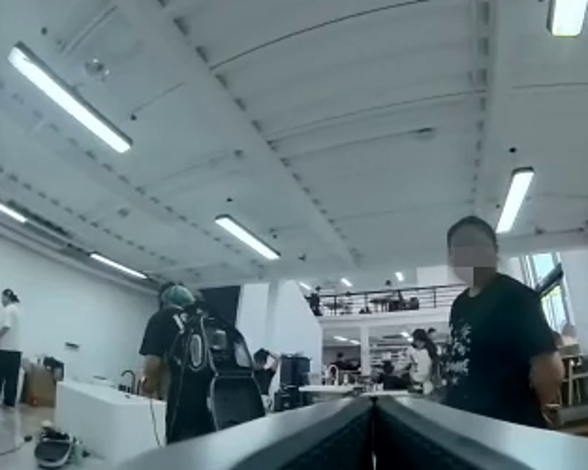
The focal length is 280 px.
farther from lens, the surface at 130,113 or the surface at 355,202: the surface at 355,202
the surface at 365,175 depth estimate: 285 centimetres
depth at the surface at 329,205: 342 centimetres
